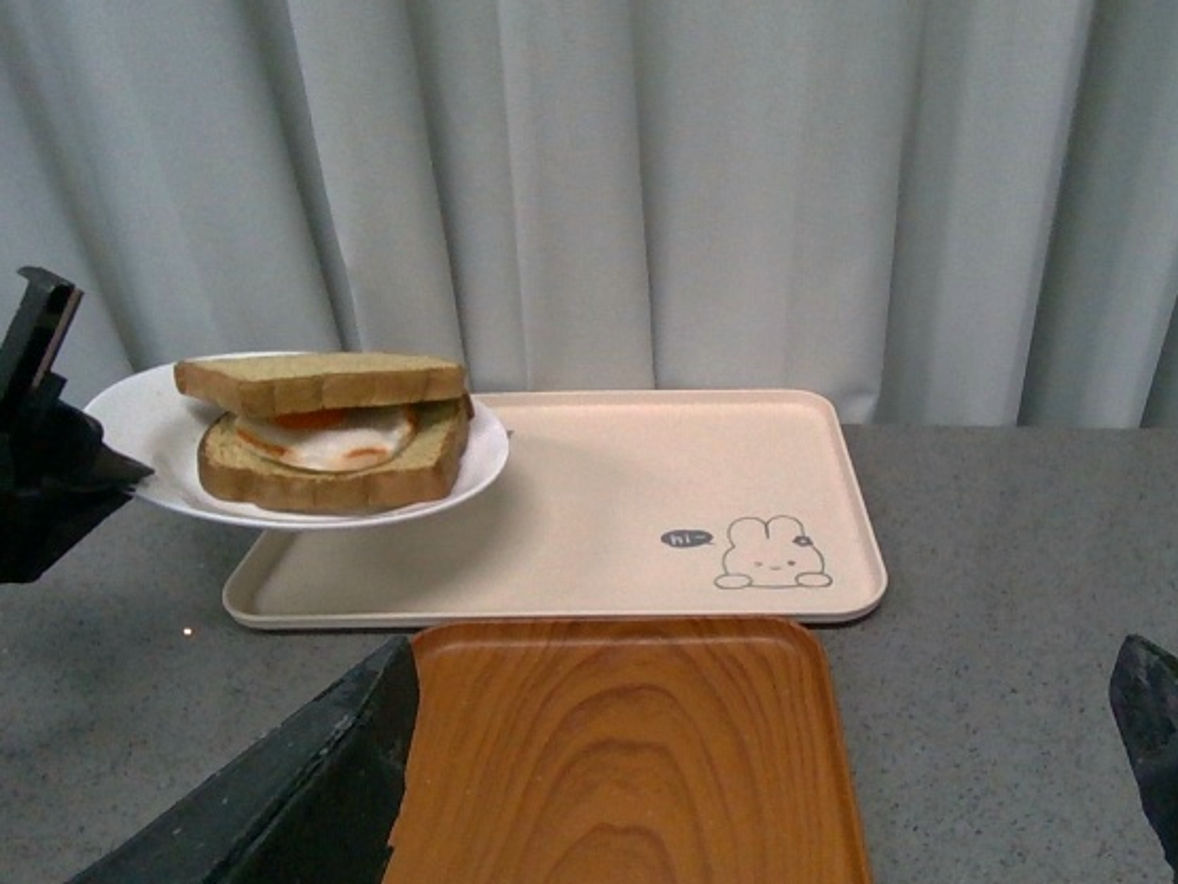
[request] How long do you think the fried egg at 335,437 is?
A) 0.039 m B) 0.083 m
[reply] B
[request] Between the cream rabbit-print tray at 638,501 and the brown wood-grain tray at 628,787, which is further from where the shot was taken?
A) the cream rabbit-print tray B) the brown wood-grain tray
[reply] A
